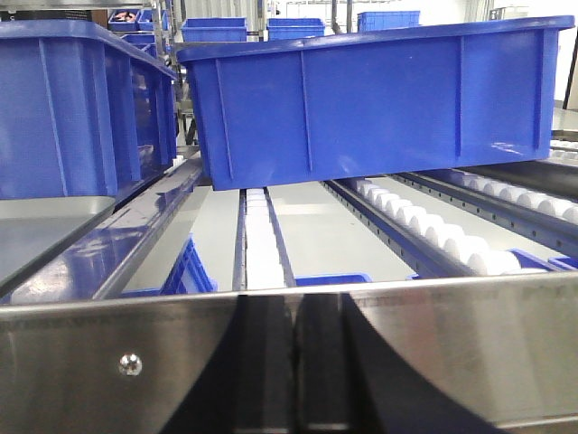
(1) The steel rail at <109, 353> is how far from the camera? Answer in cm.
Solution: About 16.6 cm
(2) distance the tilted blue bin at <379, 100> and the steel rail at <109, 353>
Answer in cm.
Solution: About 45.8 cm
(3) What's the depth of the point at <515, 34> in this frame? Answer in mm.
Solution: About 534 mm
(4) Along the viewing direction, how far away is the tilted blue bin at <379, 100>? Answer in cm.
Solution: About 54.8 cm
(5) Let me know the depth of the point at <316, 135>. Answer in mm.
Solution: About 550 mm
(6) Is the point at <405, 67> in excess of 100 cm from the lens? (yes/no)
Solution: No
